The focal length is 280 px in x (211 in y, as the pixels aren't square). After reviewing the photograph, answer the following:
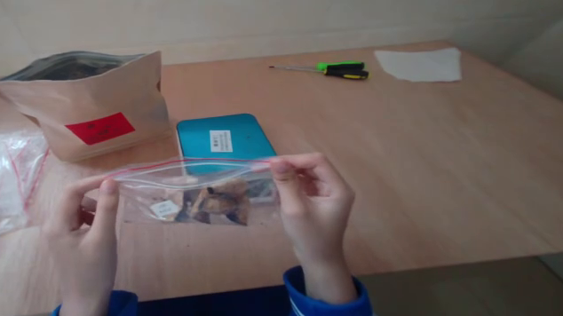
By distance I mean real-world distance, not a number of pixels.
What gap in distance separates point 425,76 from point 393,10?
19.1 centimetres

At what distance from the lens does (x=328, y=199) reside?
0.26 meters

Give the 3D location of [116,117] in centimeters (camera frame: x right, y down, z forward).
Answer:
(-18.1, -5.4, 28.2)

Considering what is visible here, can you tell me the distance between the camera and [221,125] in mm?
433

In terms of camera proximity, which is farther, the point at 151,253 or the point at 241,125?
the point at 241,125

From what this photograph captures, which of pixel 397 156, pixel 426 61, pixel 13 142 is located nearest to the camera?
pixel 13 142

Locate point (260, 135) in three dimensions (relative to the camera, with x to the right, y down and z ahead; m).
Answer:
(-0.031, -0.042, 0.436)

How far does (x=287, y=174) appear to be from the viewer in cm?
25.4

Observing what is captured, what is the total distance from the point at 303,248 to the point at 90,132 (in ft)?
0.86

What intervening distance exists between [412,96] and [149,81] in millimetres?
498

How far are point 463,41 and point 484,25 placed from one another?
50 millimetres

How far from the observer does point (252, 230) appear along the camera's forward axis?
0.38 m

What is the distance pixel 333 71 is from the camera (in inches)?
23.69

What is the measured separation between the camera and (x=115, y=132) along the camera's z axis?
0.32 metres

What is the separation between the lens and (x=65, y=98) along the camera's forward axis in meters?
0.22

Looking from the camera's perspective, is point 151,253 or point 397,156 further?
point 397,156

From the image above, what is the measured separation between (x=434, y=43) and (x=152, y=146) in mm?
712

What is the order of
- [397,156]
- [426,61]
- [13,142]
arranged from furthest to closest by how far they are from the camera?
[426,61] → [397,156] → [13,142]

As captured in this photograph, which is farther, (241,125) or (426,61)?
(426,61)

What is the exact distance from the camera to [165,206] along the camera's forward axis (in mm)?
235

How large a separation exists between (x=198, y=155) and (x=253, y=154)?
3.01 inches

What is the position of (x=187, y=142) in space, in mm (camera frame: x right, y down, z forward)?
(-132, -26, 401)

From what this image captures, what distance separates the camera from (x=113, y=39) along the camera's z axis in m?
0.43
